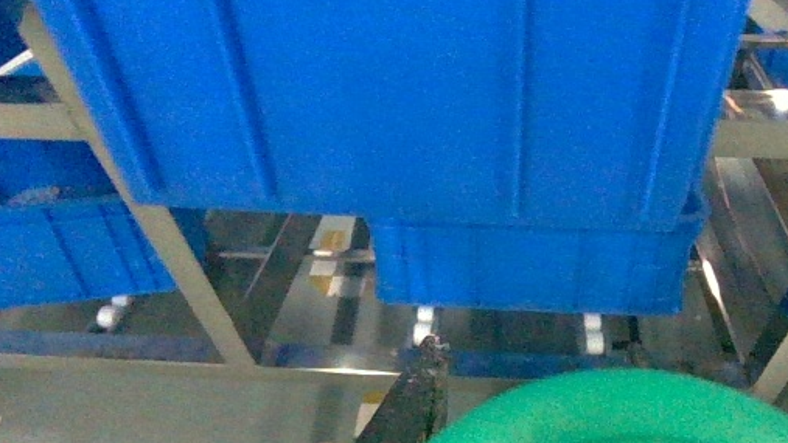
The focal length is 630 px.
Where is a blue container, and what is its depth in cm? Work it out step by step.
Location: (465, 28)
Endpoints: (53, 31), (739, 31)
Size in the image = 739 - 53 = 686 px
Physical size ≈ 30.6 cm
Depth = focal length * physical size / size in the image = 630 * 30.6 / 686 = 28.1 cm
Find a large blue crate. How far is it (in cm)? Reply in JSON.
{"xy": [53, 237], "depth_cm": 80.2}
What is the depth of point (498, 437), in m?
0.077
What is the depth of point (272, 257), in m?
0.858
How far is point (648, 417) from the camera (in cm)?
7.9
